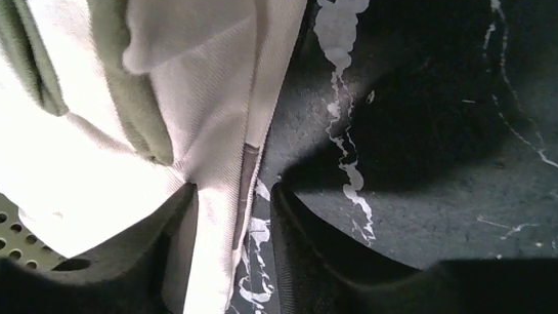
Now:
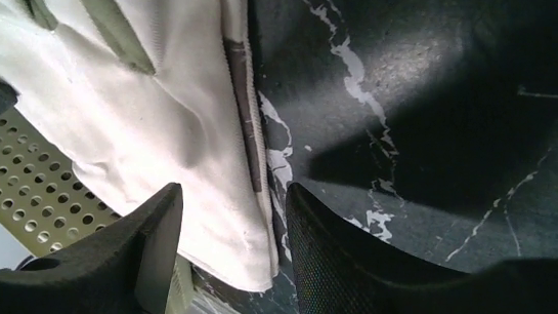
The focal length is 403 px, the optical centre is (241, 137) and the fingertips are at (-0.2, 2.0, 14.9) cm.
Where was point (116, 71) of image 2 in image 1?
[126, 158]
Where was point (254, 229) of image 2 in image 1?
[221, 275]
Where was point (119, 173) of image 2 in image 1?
[78, 223]
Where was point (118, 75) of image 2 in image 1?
[127, 161]
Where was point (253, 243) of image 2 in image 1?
[216, 286]
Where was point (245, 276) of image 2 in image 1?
out of view
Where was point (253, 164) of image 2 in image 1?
[237, 230]
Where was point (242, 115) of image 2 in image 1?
[240, 196]
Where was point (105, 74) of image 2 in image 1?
[112, 157]
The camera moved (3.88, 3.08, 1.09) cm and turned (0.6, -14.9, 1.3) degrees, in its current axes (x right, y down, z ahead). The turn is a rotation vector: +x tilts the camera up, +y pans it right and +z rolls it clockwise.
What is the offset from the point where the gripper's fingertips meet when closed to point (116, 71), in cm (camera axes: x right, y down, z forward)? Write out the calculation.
Same point in image 1: (126, 158)
Lens distortion: small
Without the rotation = (126, 158) rotated by (-0.6, 14.9, -1.3) degrees = (234, 163)
Disparity in x = 234 - 116 = 118 px
Pixels from centre = 234 - 241 = -7 px
Depth = (focal length * move right - pixels from centre * move ahead) / disparity = (403 * 3.88 - (-7) * 1.09) / 118 = (1563.64 - (-7.63)) / 118 = 1571.27 / 118 = 13.3 cm
Right of the camera = (x - centre x) * depth / focal length = (116 - 241) * 13.3 / 403 = -4.1 cm
Down from the camera = (y - centre y) * depth / focal length = (71 - 137) * 13.3 / 403 = -2.2 cm
From the fingertips = (right, down, depth) - fingertips = (-4.1, -2.2, 13.3) - (-0.2, 2.0, 14.9) = (-3.9, -4.2, -1.6) cm
Would the fingertips close on that exact spot? no
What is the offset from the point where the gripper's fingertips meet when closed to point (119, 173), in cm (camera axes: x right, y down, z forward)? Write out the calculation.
Same point in image 1: (78, 223)
Lens distortion: small
Without the rotation = (78, 223) rotated by (-0.6, 14.9, -1.3) degrees = (192, 224)
Disparity in x = 192 - 119 = 73 px
Pixels from centre = 192 - 241 = -49 px
Depth = (focal length * move right - pixels from centre * move ahead) / disparity = (403 * 3.88 - (-49) * 1.09) / 73 = (1563.64 - (-53.41)) / 73 = 1617.05 / 73 = 22.2 cm
Right of the camera = (x - centre x) * depth / focal length = (119 - 241) * 22.2 / 403 = -6.7 cm
Down from the camera = (y - centre y) * depth / focal length = (173 - 137) * 22.2 / 403 = 2.0 cm
From the fingertips = (right, down, depth) - fingertips = (-6.7, 2.0, 22.2) - (-0.2, 2.0, 14.9) = (-6.5, 0.0, 7.3) cm
Would the fingertips close on that exact spot? no
